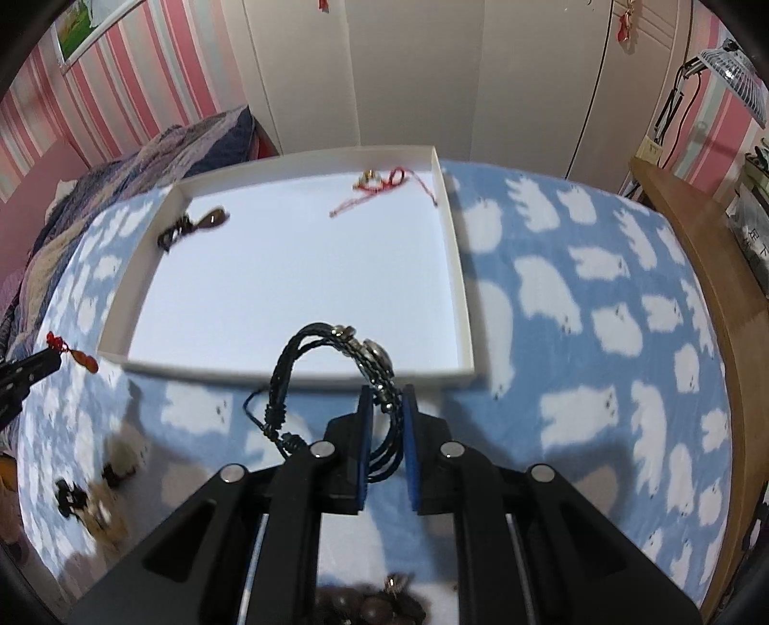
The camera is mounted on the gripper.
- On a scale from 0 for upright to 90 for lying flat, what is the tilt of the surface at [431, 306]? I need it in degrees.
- Approx. 89°.
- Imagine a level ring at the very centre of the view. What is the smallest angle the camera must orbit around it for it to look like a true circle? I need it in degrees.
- Approx. 28°.
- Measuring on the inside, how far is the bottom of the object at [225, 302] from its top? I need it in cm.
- Approx. 3.1 cm.
